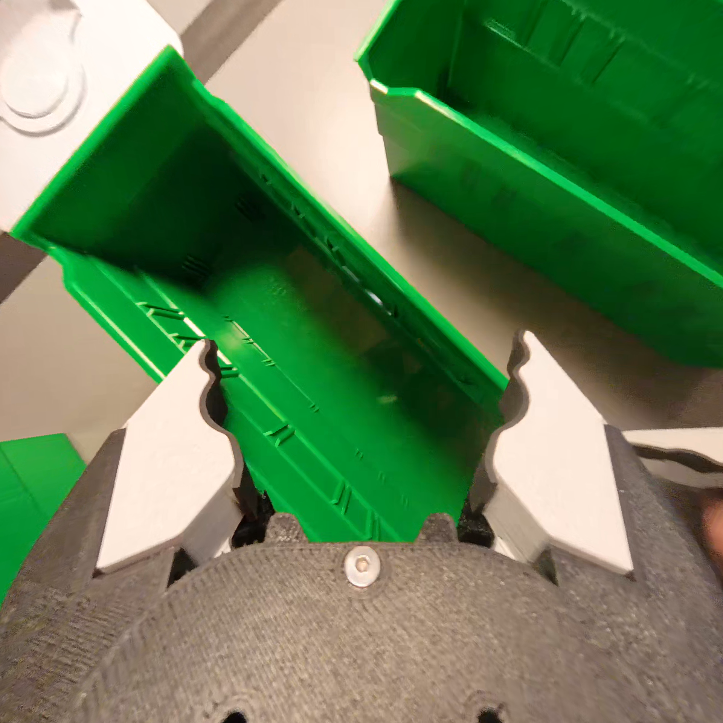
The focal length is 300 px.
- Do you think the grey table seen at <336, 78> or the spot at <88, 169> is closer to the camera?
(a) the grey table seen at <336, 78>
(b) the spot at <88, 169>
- (b) the spot at <88, 169>
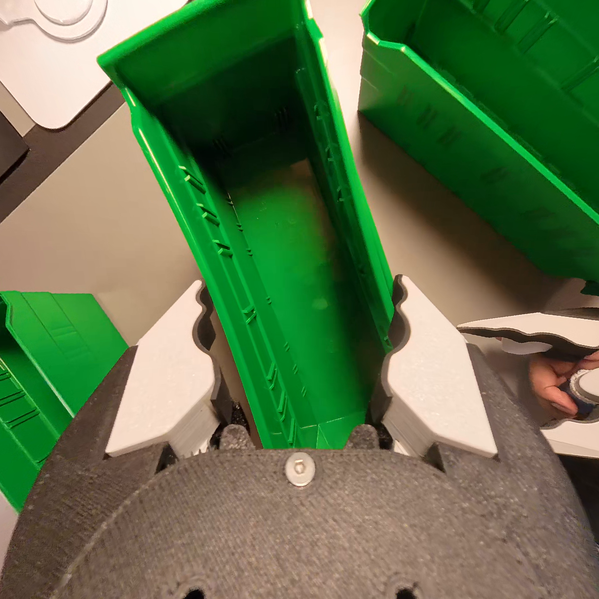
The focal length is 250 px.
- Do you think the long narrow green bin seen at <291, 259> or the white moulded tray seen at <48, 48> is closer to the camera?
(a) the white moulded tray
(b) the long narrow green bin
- (b) the long narrow green bin
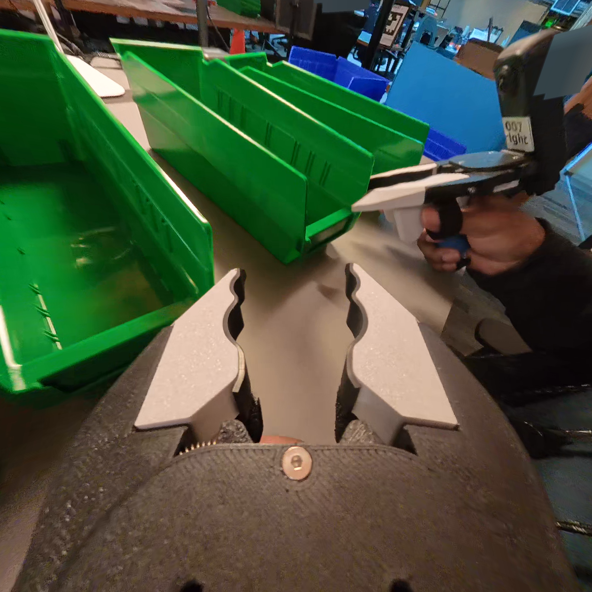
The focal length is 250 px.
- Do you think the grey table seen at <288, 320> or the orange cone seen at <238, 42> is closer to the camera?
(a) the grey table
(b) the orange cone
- (a) the grey table
